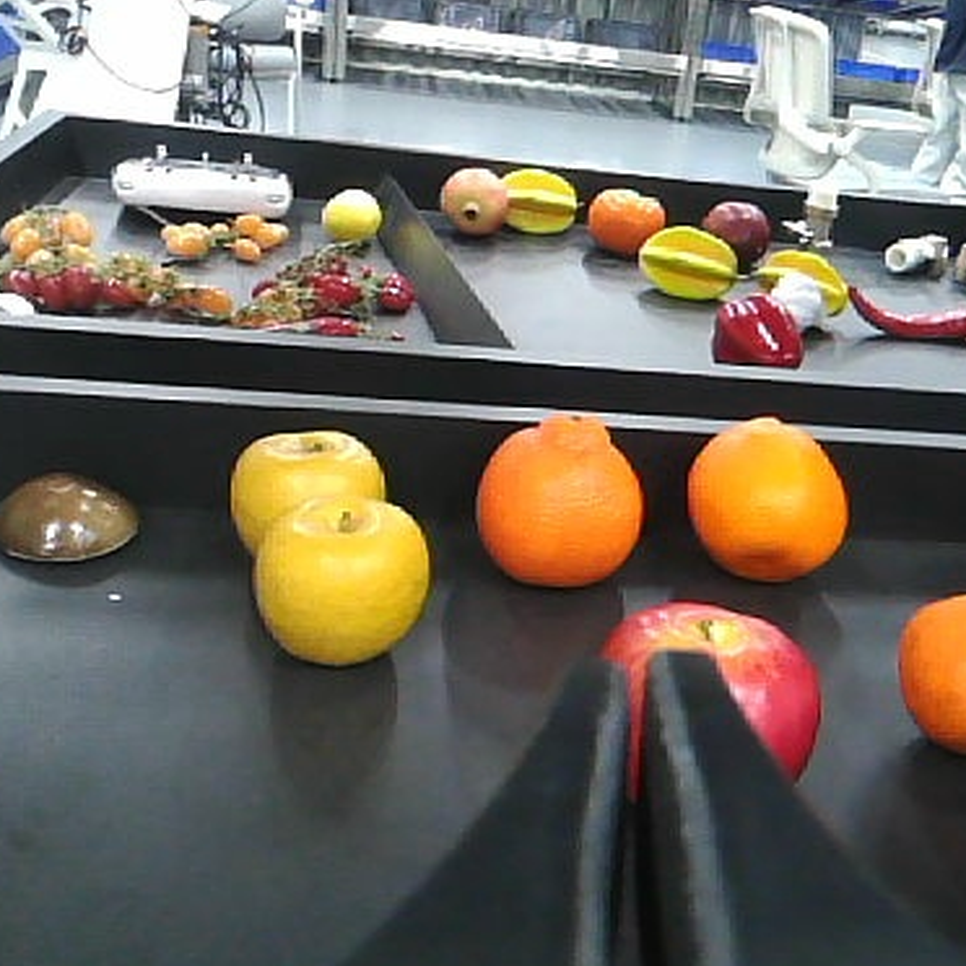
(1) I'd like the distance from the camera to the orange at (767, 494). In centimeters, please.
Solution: 73.0 centimeters.
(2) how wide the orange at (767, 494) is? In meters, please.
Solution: 0.087 meters.
